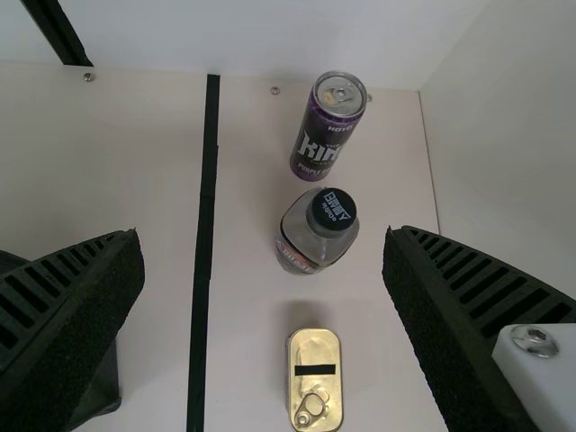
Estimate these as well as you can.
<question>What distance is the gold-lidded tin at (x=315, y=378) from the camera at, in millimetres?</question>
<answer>360 mm</answer>
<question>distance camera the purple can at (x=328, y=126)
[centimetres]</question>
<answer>34.9 cm</answer>
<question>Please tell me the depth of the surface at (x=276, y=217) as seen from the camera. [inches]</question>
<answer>17.9 in</answer>
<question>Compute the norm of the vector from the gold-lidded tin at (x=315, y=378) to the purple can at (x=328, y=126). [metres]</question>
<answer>0.255 m</answer>
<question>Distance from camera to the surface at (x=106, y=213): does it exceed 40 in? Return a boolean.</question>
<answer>false</answer>
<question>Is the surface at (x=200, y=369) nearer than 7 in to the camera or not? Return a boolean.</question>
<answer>false</answer>
